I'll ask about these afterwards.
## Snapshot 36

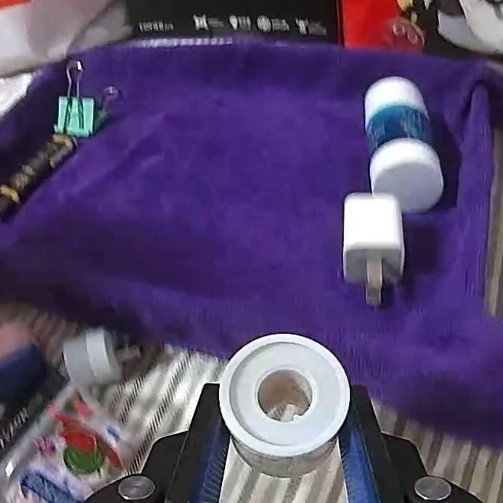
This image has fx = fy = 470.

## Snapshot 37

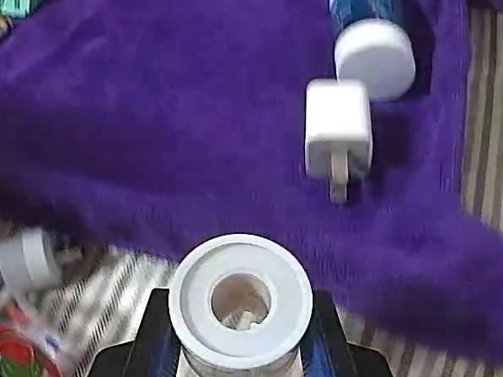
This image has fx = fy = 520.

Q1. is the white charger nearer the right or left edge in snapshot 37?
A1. right

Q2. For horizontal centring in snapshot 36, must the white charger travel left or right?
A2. left

